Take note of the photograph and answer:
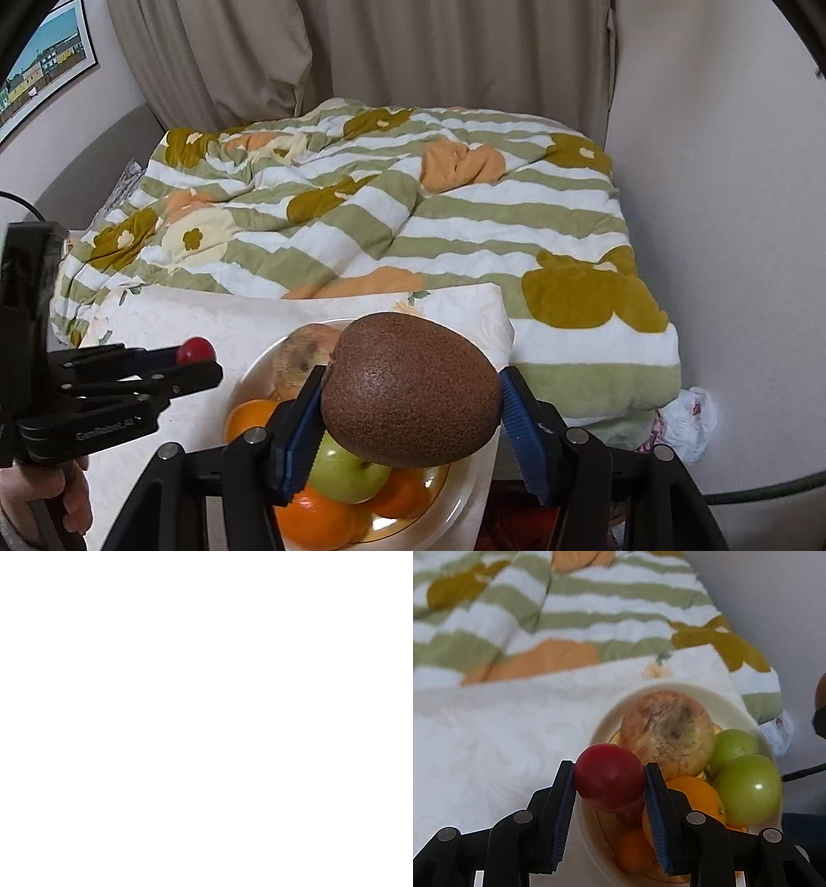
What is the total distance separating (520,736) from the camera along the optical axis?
20.5 cm

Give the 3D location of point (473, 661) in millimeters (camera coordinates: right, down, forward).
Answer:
(-236, -90, 362)

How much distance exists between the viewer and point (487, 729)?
19.8 centimetres

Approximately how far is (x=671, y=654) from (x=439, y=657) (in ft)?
1.15

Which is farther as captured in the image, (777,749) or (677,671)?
(777,749)

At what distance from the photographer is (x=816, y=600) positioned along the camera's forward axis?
0.49 meters

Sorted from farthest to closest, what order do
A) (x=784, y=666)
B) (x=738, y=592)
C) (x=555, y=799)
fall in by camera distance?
(x=738, y=592) → (x=784, y=666) → (x=555, y=799)

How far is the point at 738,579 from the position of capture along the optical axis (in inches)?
29.19

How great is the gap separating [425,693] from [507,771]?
122 mm

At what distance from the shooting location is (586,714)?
0.23 m

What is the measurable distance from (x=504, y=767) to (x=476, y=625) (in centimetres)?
30.3

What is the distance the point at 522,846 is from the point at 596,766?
0.05m

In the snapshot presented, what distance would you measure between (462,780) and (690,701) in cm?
18.7

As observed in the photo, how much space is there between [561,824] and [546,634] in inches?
18.35

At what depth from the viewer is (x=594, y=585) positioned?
60.1 centimetres

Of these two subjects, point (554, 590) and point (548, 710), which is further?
point (554, 590)

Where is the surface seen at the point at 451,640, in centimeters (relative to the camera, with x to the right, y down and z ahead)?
(-27.1, -12.3, 34.0)

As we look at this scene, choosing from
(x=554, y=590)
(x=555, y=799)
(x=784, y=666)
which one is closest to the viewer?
(x=555, y=799)

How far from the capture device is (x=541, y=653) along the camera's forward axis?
42.1cm

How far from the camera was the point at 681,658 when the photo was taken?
291mm

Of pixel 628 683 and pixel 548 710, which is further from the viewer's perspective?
pixel 628 683

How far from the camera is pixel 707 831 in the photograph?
71mm

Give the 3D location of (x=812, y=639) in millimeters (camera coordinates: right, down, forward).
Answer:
(534, -207, 542)
